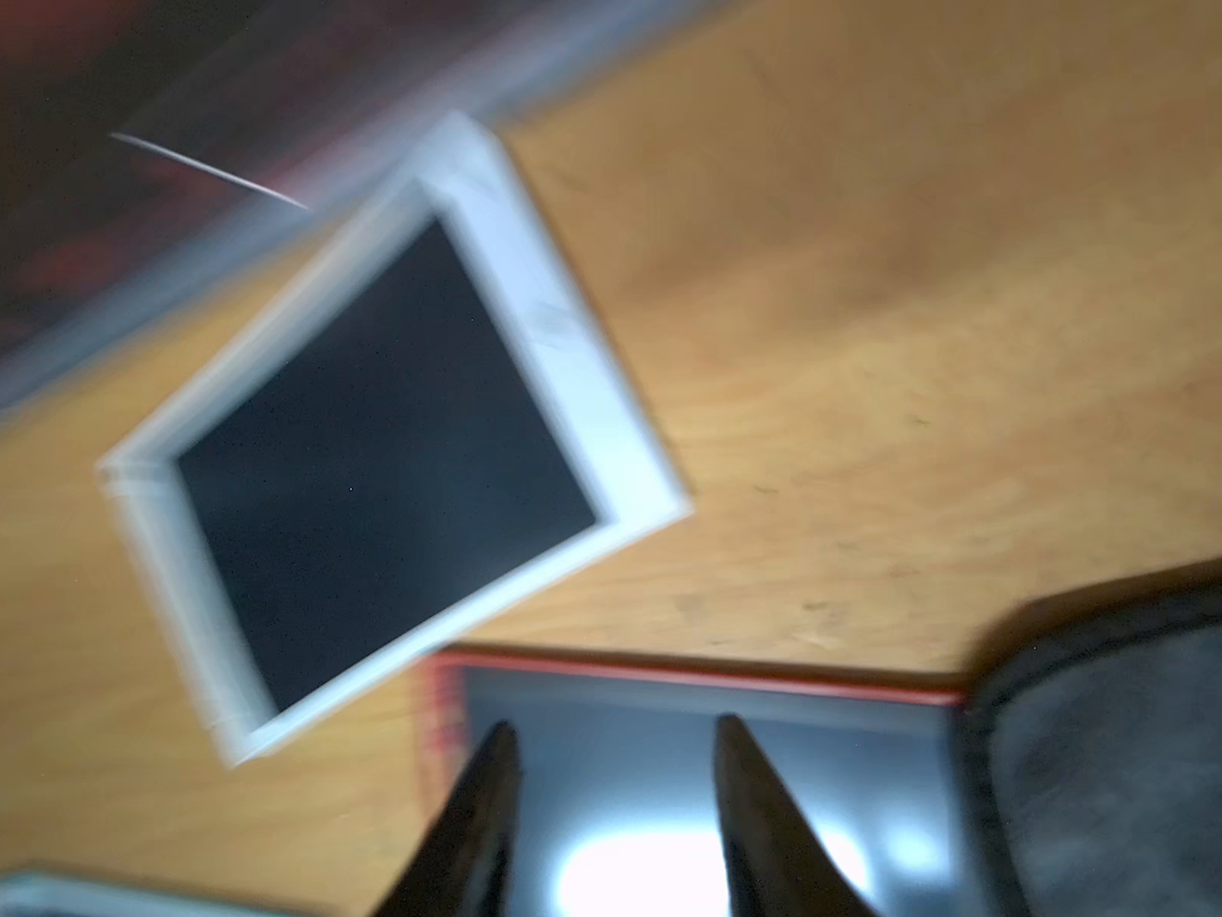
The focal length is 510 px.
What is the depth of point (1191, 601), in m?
0.13
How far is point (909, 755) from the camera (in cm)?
16.1
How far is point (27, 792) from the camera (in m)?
0.32
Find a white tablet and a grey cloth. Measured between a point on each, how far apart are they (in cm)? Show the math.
White tablet: pixel (376, 444), depth ~ 21.8 cm
Grey cloth: pixel (1163, 753), depth ~ 13.1 cm
Gap across the image ~ 25.0 cm
Depth gap = 21.8 - 13.1 = 8.7 cm
Straight-line distance = sqrt(gap across the image**2 + depth gap**2) = sqrt(25.0**2 + 8.7**2) = 26.5 cm
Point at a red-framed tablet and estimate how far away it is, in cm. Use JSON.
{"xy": [855, 737], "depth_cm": 16.6}
